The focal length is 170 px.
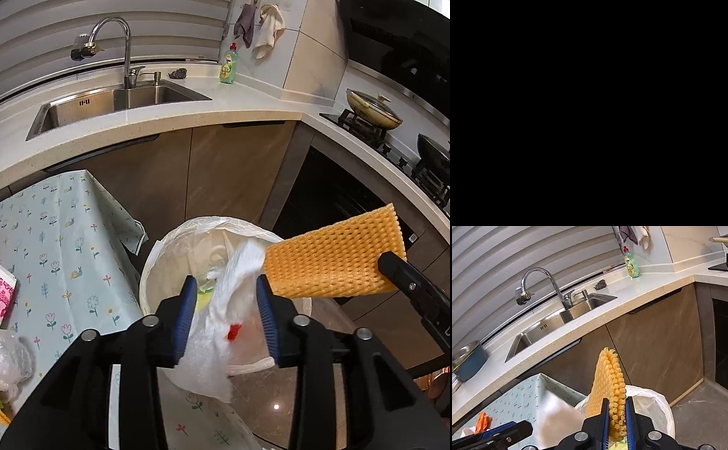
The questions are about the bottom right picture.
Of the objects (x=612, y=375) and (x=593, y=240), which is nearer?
(x=612, y=375)

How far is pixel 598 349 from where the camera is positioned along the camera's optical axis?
2.192 ft

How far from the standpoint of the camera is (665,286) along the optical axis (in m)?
0.652

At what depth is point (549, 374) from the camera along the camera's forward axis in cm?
63.8

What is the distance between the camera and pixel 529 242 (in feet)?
3.194

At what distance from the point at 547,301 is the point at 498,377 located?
0.689 m

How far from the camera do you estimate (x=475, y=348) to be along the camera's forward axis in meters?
0.865

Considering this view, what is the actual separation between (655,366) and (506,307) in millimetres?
1014

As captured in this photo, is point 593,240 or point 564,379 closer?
point 564,379

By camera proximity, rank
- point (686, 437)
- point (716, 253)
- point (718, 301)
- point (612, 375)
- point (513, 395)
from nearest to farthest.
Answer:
point (612, 375), point (513, 395), point (718, 301), point (686, 437), point (716, 253)

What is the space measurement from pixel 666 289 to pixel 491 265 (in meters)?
1.079

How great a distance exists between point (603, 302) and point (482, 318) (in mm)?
862

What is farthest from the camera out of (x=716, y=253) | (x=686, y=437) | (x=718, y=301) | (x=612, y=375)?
(x=716, y=253)

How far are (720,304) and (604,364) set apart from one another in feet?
2.493

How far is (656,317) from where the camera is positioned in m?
0.698

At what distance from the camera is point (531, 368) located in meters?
0.601

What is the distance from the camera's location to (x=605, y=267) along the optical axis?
118.4 cm

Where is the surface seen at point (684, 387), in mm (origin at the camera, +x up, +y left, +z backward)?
(-302, -589, -918)

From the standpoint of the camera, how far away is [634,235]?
3.061 ft

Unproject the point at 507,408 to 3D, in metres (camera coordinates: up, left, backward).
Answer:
(-0.218, 0.284, -0.481)

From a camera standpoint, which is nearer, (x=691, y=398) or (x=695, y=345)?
(x=695, y=345)

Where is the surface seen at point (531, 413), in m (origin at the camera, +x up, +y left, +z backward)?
(-0.191, 0.161, -0.398)

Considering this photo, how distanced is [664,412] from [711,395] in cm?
92.0
